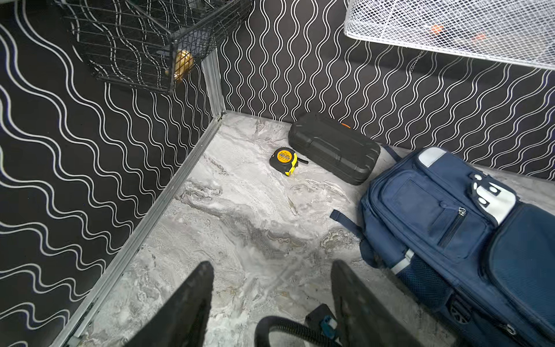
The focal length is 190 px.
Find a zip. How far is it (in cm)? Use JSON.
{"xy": [457, 222], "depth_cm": 38.1}
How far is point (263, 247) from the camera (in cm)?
42.4
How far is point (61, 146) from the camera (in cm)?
28.4
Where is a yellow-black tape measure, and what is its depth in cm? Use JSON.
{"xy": [284, 160], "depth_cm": 55.7}
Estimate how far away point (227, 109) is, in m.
0.757
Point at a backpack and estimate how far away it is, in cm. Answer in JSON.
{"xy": [465, 242], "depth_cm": 35.6}
